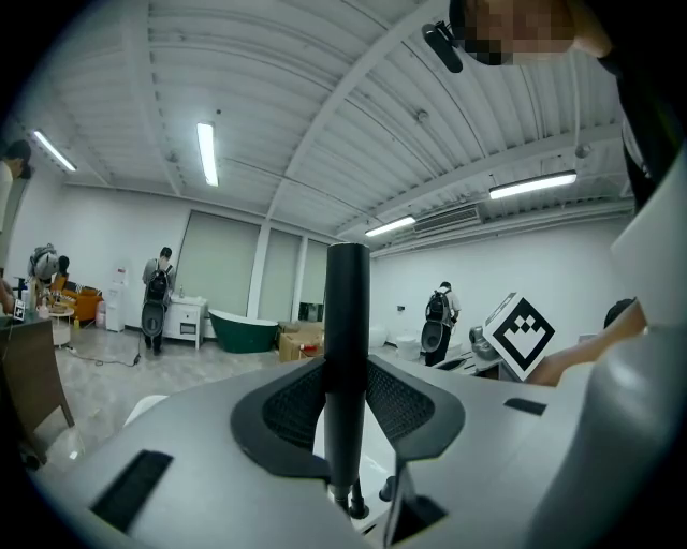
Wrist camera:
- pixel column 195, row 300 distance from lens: 2.30 m
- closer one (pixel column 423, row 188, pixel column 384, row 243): Pixel column 423, row 188
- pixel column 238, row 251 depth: 3.06 m
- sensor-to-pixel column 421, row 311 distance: 3.53 m
